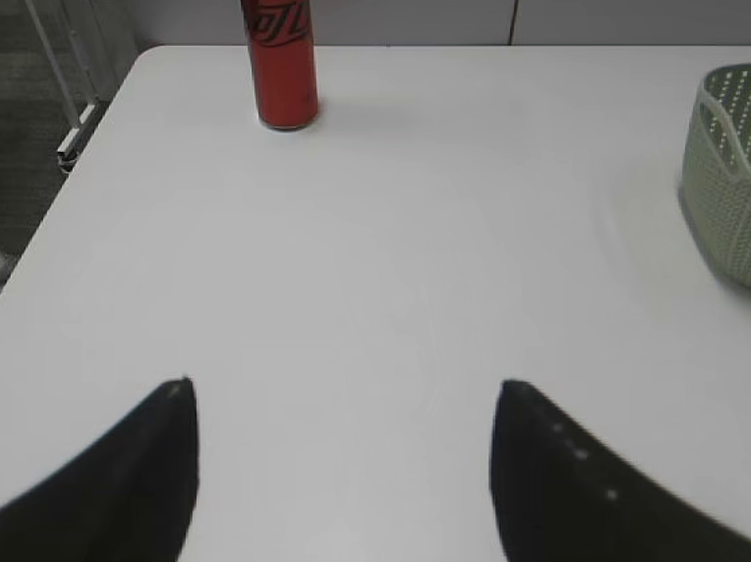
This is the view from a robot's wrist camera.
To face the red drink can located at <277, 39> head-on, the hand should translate 46 millimeters left and 50 millimeters up.
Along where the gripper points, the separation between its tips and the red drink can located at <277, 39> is 431 millimeters.
